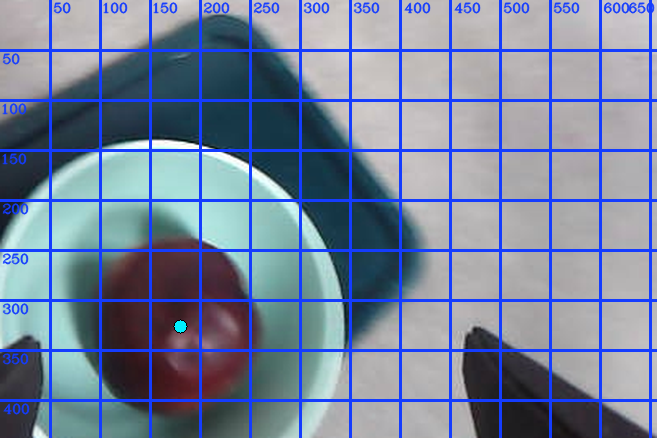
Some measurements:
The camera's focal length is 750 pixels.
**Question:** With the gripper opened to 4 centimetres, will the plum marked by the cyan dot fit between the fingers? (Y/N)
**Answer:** N.

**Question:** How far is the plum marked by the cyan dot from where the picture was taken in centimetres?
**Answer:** 25.5

